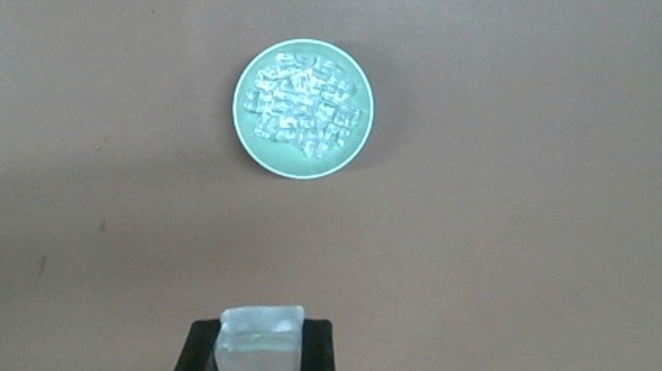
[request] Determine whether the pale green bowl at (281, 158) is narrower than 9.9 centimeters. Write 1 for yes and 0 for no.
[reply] 0
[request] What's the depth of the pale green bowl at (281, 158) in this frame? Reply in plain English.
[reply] Seen from the camera, the pale green bowl at (281, 158) lies at a depth of 60.3 centimeters.
